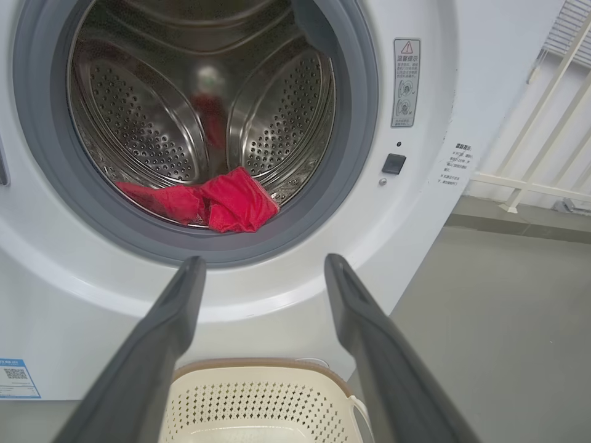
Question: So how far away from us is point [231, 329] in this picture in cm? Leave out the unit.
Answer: 42.8

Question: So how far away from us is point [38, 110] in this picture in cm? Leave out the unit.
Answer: 24.0

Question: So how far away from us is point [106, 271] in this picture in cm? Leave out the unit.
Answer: 35.0

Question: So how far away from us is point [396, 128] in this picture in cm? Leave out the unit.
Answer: 33.5

